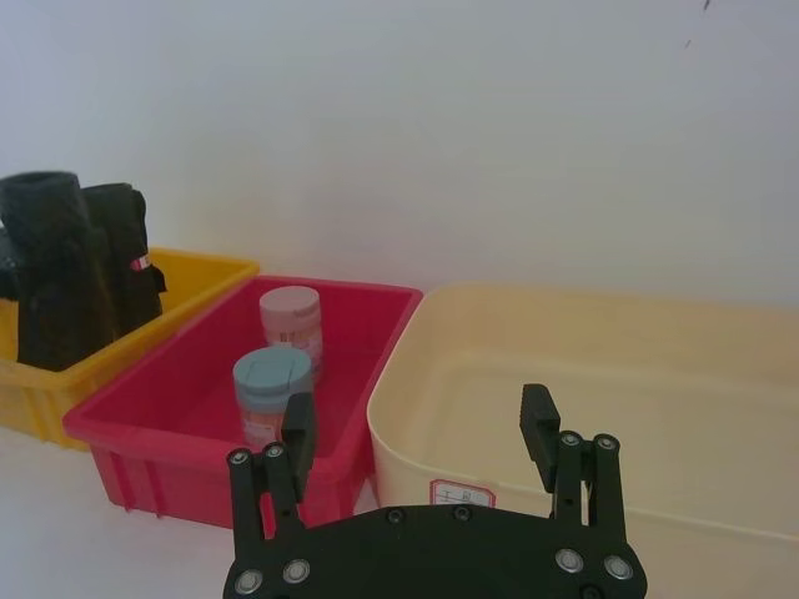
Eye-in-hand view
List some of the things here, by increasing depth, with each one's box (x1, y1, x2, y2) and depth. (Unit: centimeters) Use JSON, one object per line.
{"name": "red plastic bin", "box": [64, 277, 422, 528], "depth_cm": 27.0}
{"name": "jar with blue lid", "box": [233, 346, 313, 449], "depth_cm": 29.7}
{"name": "yellow plastic bin", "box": [0, 248, 258, 449], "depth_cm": 34.2}
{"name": "black cylindrical object", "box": [0, 172, 117, 371], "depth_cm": 35.7}
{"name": "jar with pink lid", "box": [260, 286, 322, 378], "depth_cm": 38.5}
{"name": "beige plastic bin", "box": [368, 285, 799, 599], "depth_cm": 41.0}
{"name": "black cylindrical object", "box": [82, 183, 165, 334], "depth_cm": 44.4}

